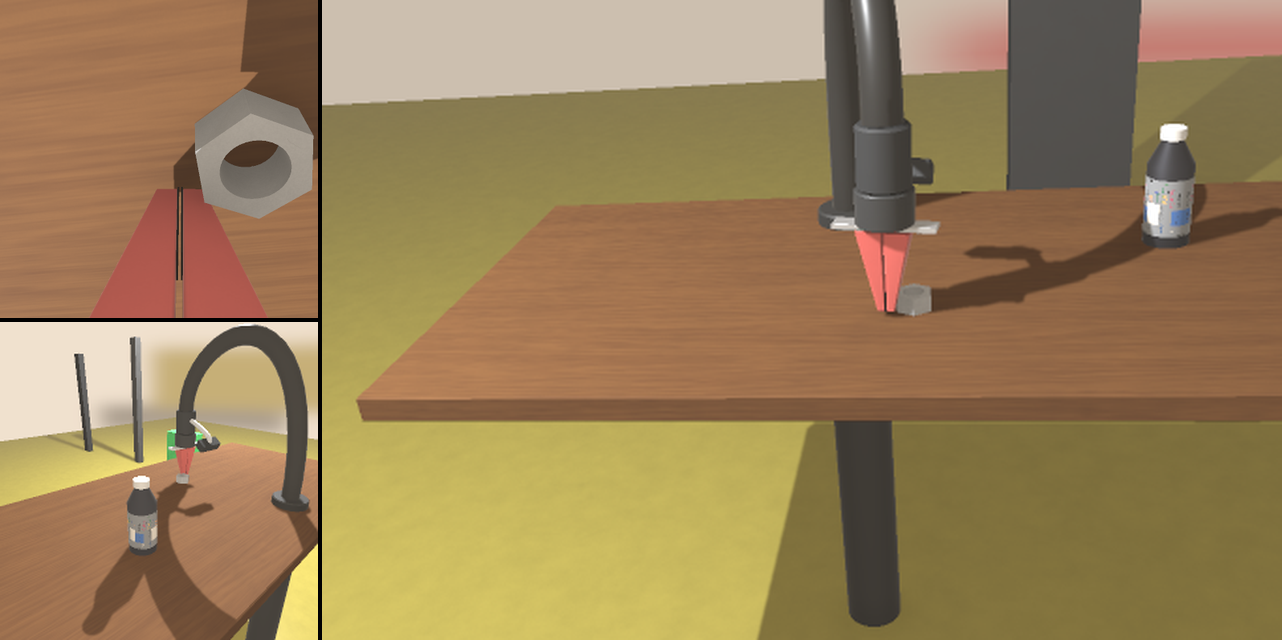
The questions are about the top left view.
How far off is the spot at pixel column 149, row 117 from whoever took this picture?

13.9 centimetres

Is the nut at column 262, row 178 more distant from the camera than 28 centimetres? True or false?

False

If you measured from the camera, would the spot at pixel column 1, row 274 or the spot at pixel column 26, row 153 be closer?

The spot at pixel column 26, row 153

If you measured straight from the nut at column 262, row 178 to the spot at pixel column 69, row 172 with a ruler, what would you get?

7.9 centimetres

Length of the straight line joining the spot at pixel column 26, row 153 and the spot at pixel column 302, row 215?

12.1 centimetres

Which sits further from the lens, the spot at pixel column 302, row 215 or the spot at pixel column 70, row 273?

The spot at pixel column 70, row 273

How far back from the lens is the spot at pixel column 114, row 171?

15.4 centimetres

